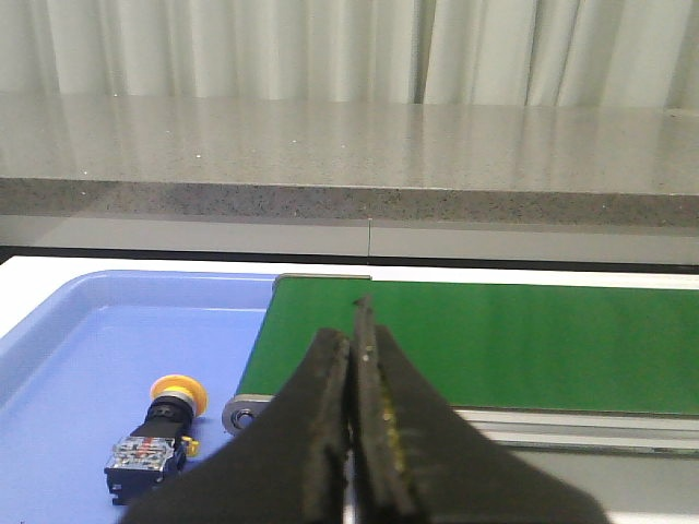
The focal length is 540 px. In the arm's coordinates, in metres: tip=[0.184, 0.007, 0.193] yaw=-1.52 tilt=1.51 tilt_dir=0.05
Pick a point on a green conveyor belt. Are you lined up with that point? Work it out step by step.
Green conveyor belt: at (492, 338)
Where the gripper would land, going straight down: below the picture
Error right in the picture ≈ 0.103 m
Error up in the picture ≈ 0.209 m
Picture right, in the arm's axes = (cos(yaw), sin(yaw)) = (cos(-1.52), sin(-1.52)) = (0.051, -0.999)
Picture up, in the arm's axes = (-sin(yaw), cos(yaw)) = (0.999, 0.051)
Move = error right × picture right + error up × picture up = 0.103 × (0.051, -0.999) + 0.209 × (0.999, 0.051) = (0.214, -0.092) m
Target = tip + move = (0.184, 0.007) + (0.214, -0.092) = (0.398, -0.085) m
Length of the move = √(0.214² + (-0.092)²) = 0.233 m
Lined up (within 0.02 m)? 0.233 ≥ 0.02, so no
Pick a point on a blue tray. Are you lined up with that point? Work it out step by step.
Blue tray: at (66, 326)
Where the gripper would land, going straight down: below the picture
Error right in the picture ≈ -0.234 m
Error up in the picture ≈ 0.306 m
Picture right, in the arm's axes = (cos(yaw), sin(yaw)) = (cos(-1.52), sin(-1.52)) = (0.051, -0.999)
Picture up, in the arm's axes = (-sin(yaw), cos(yaw)) = (0.999, 0.051)
Move = error right × picture right + error up × picture up = -0.234 × (0.051, -0.999) + 0.306 × (0.999, 0.051) = (0.294, 0.249) m
Target = tip + move = (0.184, 0.007) + (0.294, 0.249) = (0.478, 0.256) m
Length of the move = √(0.294² + 0.249²) = 0.385 m
Lined up (within 0.02 m)? 0.385 ≥ 0.02, so no
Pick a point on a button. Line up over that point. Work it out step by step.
Button: at (157, 433)
Where the gripper would land, going straight down: below the picture
Error right in the picture ≈ -0.106 m
Error up in the picture ≈ 0.158 m
Picture right, in the arm's axes = (cos(yaw), sin(yaw)) = (cos(-1.52), sin(-1.52)) = (0.051, -0.999)
Picture up, in the arm's axes = (-sin(yaw), cos(yaw)) = (0.999, 0.051)
Move = error right × picture right + error up × picture up = -0.106 × (0.051, -0.999) + 0.158 × (0.999, 0.051) = (0.152, 0.114) m
Target = tip + move = (0.184, 0.007) + (0.152, 0.114) = (0.336, 0.121) m
Length of the move = √(0.152² + 0.114²) = 0.190 m
Lined up to begin with (within 0.02 m)? 0.190 ≥ 0.02, so no
